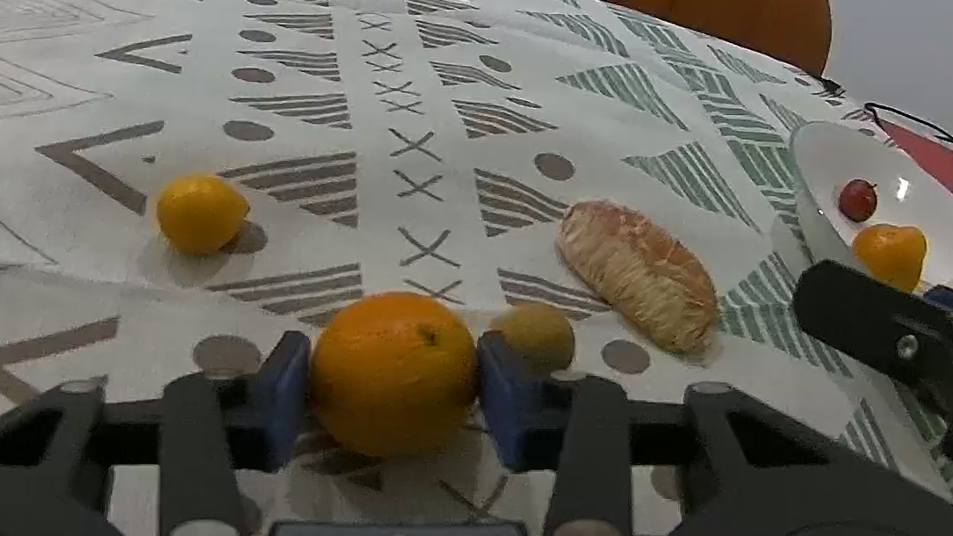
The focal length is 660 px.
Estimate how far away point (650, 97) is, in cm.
36.2
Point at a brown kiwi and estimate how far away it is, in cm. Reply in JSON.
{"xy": [533, 335], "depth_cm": 17.3}
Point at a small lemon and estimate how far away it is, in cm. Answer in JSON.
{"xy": [200, 213], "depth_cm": 18.7}
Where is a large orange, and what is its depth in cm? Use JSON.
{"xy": [393, 371], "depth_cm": 12.9}
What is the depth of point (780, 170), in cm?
33.9
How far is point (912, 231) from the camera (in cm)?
24.1
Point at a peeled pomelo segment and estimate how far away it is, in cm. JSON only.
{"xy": [635, 276], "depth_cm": 21.7}
